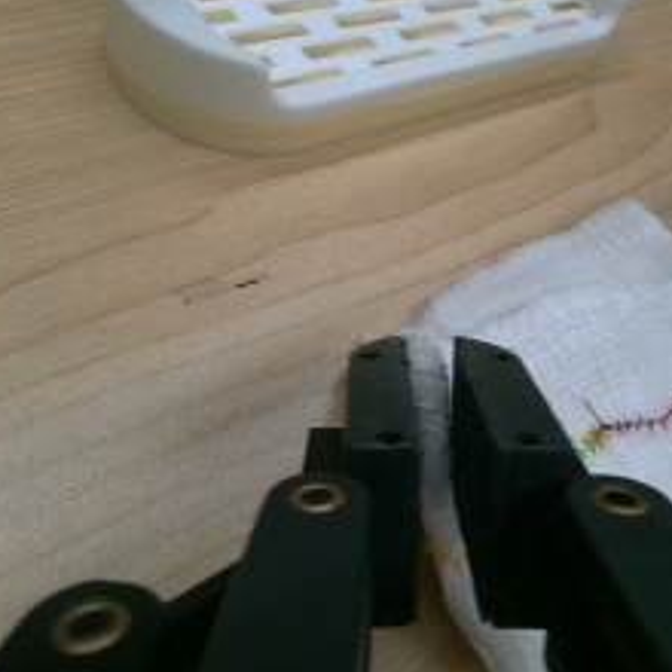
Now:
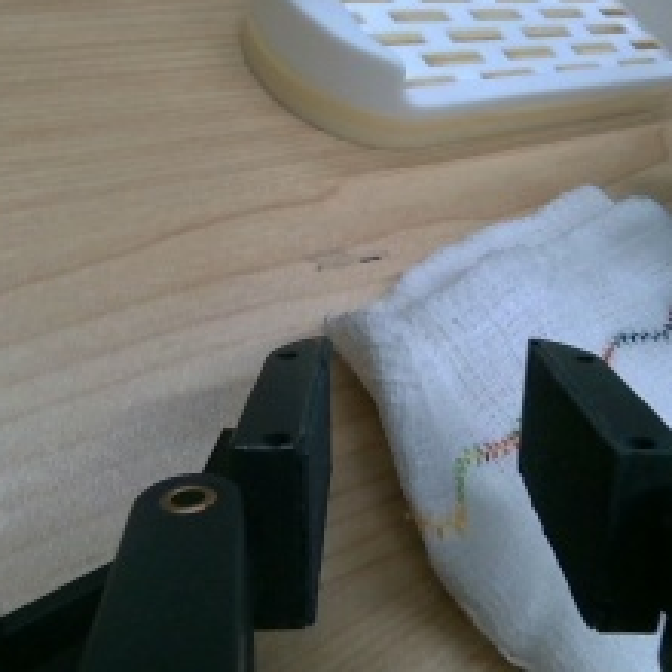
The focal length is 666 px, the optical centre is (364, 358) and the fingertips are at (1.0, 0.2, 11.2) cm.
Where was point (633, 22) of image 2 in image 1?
out of view
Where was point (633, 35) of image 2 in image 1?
out of view
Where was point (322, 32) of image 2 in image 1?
[171, 40]
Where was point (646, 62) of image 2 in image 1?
[567, 25]
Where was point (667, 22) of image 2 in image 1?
out of view
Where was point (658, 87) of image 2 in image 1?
[583, 50]
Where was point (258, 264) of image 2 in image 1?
[115, 305]
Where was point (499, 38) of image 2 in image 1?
[394, 18]
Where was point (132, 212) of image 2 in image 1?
out of view
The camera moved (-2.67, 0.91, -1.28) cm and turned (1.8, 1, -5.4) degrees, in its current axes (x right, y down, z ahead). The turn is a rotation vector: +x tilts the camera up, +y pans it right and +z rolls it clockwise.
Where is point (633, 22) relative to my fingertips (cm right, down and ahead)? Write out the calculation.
Same point in image 1: out of view, so can't triangulate
Estimated depth ≈ 23.7 cm
Right of the camera ≈ 9.7 cm
Down from the camera ≈ -12.1 cm
From the fingertips = (right, down, depth) - fingertips = (9.7, -12.1, 23.7) - (1.0, 0.2, 11.2) = (8.7, -12.3, 12.5) cm
If I closed now, would that point be between the fingertips? no
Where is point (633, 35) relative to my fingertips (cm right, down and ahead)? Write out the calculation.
Same point in image 1: out of view, so can't triangulate
Estimated depth ≈ 23.3 cm
Right of the camera = (x - centre x) * depth / focal length = (633 - 364) * 23.3 / 666 = 9.4 cm
Down from the camera = (y - centre y) * depth / focal length = (35 - 358) * 23.3 / 666 = -11.3 cm
From the fingertips = (right, down, depth) - fingertips = (9.4, -11.3, 23.3) - (1.0, 0.2, 11.2) = (8.4, -11.5, 12.1) cm
If I closed now, would that point be between the fingertips? no
